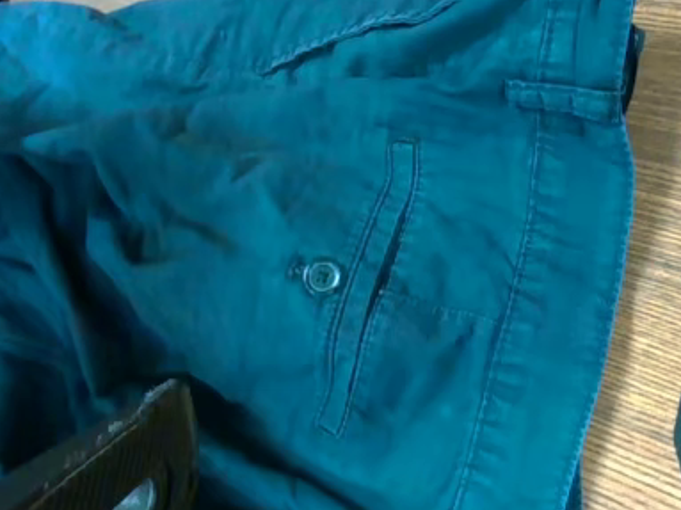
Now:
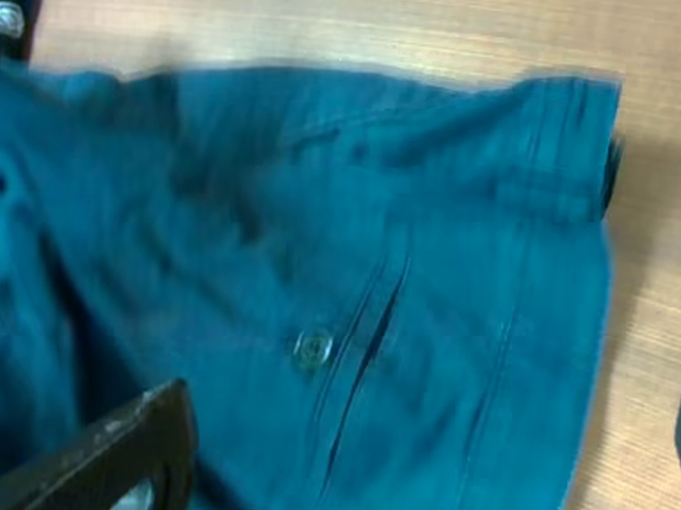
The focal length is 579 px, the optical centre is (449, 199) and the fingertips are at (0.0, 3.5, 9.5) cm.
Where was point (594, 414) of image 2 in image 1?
[618, 321]
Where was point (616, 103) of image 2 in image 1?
out of view
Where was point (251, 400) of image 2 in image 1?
[262, 333]
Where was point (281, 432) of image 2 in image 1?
[297, 363]
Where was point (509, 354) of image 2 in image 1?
[527, 266]
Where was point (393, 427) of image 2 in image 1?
[412, 348]
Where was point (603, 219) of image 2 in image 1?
[623, 116]
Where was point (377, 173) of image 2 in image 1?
[377, 84]
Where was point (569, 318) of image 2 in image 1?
[590, 225]
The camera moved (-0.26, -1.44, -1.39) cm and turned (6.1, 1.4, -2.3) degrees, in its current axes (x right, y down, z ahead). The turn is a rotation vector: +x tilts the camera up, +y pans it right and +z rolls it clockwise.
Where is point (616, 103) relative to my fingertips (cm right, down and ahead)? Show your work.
In image 1: out of view, so can't triangulate
Depth ≈ 22.8 cm
Right of the camera = (x - centre x) * depth / focal length = (616 - 449) * 22.8 / 579 = 6.6 cm
Down from the camera = (y - centre y) * depth / focal length = (103 - 199) * 22.8 / 579 = -3.8 cm
Offset = (right, down, depth) - fingertips = (6.6, -3.8, 22.8) - (0.0, 3.5, 9.5) = (6.6, -7.3, 13.3) cm
Is that point where the fingertips would close? no
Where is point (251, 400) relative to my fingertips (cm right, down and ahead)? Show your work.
In image 1: (262, 333)
Lens distortion: small
Corrected for the turn = (262, 333) rotated by (-6.1, -1.4, 2.3) degrees = (234, 393)
Parallax in x = 234 - 251 = -17 px
Pixels from centre = 234 - 449 = -215 px
Depth = (focal length * move right - pixels from centre * move ahead) / parallax = (579 * (-0.26) - (-215) * (-1.39)) / (-17) = (-150.54 - 298.85) / (-17) = -449.39 / (-17) = 26.4 cm
Right of the camera = (x - centre x) * depth / focal length = (251 - 449) * 26.4 / 579 = -9.0 cm
Down from the camera = (y - centre y) * depth / focal length = (400 - 199) * 26.4 / 579 = 9.2 cm
Offset = (right, down, depth) - fingertips = (-9.0, 9.2, 26.4) - (0.0, 3.5, 9.5) = (-9.0, 5.7, 16.9) cm
Is that point where the fingertips would close? no
